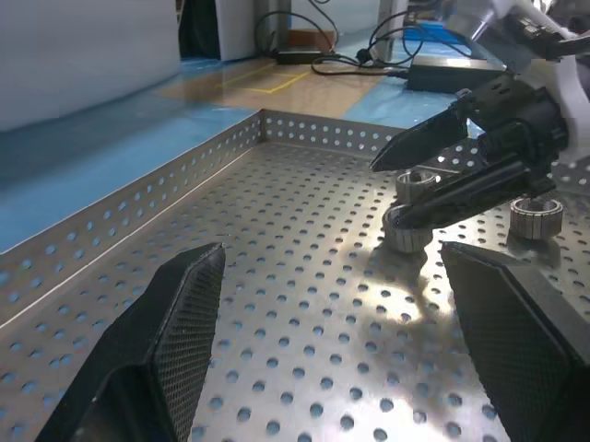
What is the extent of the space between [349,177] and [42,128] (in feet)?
1.373

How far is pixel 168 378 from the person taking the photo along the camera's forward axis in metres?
0.064

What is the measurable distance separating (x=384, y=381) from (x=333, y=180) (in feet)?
0.739

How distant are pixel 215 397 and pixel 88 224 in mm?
155

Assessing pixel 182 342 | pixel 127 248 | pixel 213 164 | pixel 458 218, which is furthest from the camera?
pixel 213 164

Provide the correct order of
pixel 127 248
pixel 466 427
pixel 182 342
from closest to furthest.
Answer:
pixel 182 342
pixel 466 427
pixel 127 248

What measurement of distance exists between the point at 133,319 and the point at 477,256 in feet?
0.256

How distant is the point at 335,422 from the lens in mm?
159

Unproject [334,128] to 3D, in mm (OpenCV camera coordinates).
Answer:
(44, -109, 419)

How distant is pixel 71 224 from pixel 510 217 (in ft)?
1.062

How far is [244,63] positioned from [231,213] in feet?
2.259

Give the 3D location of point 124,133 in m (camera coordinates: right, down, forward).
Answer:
(-0.224, -0.116, 0.469)

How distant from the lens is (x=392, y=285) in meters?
0.234

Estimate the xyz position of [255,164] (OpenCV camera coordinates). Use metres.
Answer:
(-0.044, -0.064, 0.397)

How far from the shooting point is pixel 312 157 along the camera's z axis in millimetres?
413

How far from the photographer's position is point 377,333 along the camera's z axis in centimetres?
20.1

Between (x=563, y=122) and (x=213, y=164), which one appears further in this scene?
(x=213, y=164)

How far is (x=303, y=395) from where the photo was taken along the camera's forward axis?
170 millimetres

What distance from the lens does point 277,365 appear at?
0.185 metres

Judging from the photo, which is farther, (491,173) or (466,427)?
(491,173)

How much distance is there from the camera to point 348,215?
30.9 centimetres

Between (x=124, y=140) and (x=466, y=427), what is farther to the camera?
(x=124, y=140)

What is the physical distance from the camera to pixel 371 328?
0.205m
